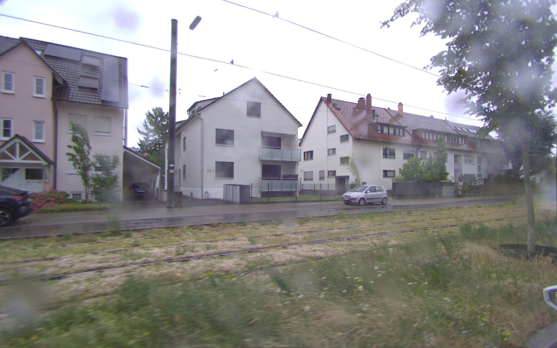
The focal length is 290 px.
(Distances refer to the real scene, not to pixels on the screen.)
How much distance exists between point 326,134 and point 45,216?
29569 millimetres

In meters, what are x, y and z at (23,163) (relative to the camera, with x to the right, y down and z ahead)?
(-15.82, -0.76, 17.60)

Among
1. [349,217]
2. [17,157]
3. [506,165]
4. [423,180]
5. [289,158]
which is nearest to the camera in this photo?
[349,217]

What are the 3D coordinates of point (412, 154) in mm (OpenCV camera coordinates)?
(17642, -2829, 38051)

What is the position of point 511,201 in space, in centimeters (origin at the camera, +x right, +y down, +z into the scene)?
(1772, 186, 2192)

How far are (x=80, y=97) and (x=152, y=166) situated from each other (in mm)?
6905

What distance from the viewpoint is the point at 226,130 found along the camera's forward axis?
84.2ft

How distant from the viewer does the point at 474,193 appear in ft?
118

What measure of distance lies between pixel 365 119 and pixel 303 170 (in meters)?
10.6

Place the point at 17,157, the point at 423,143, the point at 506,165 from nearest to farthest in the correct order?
the point at 17,157 → the point at 423,143 → the point at 506,165

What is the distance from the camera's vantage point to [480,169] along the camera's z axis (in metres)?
46.7

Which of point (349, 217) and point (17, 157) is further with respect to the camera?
point (17, 157)

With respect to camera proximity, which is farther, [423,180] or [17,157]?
[423,180]

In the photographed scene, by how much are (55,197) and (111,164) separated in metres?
4.13

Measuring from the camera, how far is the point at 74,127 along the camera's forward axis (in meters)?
16.5

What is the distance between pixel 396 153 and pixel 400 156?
84 cm

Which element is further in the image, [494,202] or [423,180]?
[423,180]

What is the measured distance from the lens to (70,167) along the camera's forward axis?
19.4 m

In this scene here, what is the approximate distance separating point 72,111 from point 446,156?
44487 millimetres

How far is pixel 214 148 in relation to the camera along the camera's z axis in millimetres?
24927

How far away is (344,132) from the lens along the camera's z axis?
1326 inches

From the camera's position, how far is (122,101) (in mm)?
20640

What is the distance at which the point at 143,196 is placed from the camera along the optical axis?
25.9 m
